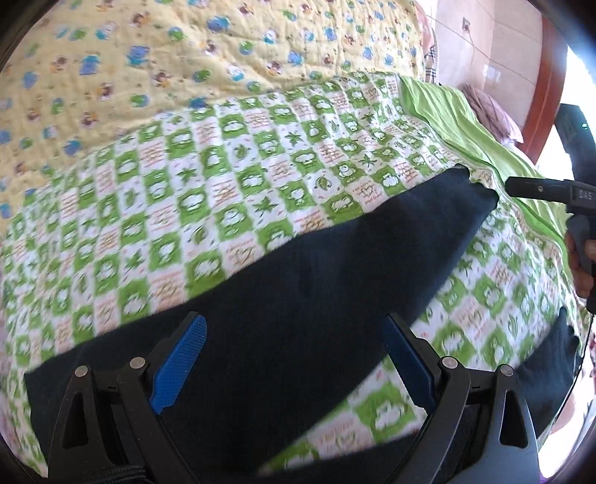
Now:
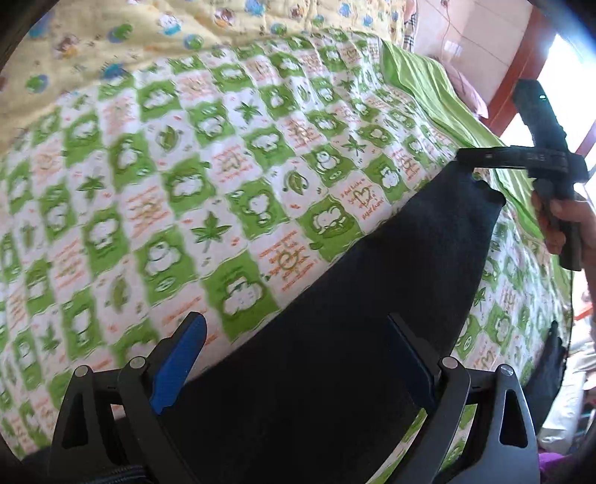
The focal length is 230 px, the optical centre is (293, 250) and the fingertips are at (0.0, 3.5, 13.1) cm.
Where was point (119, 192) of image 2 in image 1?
[207, 179]
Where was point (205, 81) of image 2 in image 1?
[264, 116]
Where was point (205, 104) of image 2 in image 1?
[264, 132]
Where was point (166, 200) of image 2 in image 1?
[238, 187]
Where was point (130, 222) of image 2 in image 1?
[213, 198]
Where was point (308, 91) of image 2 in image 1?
[337, 124]
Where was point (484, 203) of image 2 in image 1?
[476, 198]
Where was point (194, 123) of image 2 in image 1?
[257, 143]
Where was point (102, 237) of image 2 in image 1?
[191, 204]
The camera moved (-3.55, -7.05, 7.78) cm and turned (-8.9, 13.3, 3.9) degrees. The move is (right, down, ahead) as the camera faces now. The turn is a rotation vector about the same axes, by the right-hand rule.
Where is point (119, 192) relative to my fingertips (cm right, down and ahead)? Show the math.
Match in image 1: (207, 179)
Lens distortion: too large to triangulate
Depth ≈ 13.6 cm
Right of the camera ≈ -13.4 cm
Down from the camera ≈ -4.5 cm
Offset = (right, down, depth) - fingertips = (-13.4, -4.5, 13.6) - (0.0, 3.5, 13.1) = (-13.4, -8.0, 0.5) cm
Would the fingertips close on that exact spot? no
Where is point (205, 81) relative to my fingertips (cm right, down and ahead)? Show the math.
Match in image 1: (264, 116)
Lens distortion: too large to triangulate
Depth ≈ 17.2 cm
Right of the camera ≈ -8.8 cm
Down from the camera ≈ -16.9 cm
Offset = (right, down, depth) - fingertips = (-8.8, -16.9, 17.2) - (0.0, 3.5, 13.1) = (-8.8, -20.4, 4.1) cm
Would the fingertips close on that exact spot? no
